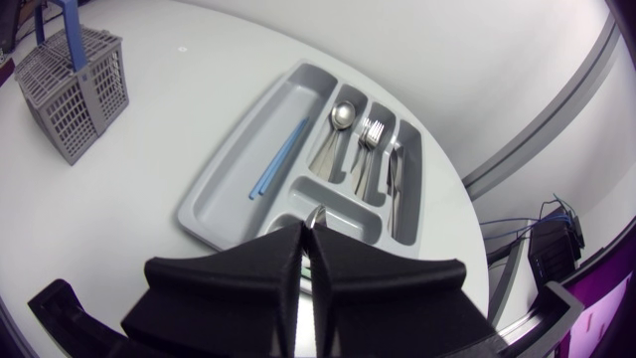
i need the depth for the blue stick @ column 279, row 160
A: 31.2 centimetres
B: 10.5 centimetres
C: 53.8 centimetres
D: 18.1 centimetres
A
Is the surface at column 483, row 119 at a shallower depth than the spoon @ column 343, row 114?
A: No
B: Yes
A
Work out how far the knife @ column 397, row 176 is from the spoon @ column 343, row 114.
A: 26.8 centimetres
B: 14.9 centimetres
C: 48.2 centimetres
B
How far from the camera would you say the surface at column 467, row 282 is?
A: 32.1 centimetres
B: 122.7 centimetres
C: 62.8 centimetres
A
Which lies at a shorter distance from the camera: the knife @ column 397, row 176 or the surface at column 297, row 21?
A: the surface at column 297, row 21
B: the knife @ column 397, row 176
B
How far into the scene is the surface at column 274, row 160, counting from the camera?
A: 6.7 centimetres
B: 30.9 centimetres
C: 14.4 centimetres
B
